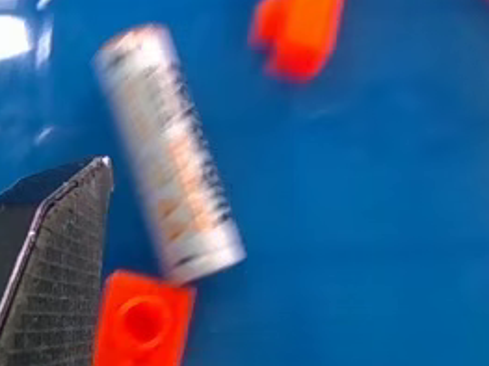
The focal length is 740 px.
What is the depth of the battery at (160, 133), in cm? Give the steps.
Physical size ≈ 4.5 cm
Edges: (127, 32), (207, 274)
Size in the image = √((207 - 127)² + (274 - 32)²) = 255 px
Distance = focal length × physical size / size in the image = 740 × 4.5 / 255 = 13.1 cm
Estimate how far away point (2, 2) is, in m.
0.147
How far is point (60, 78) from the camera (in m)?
0.144
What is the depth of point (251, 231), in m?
0.138
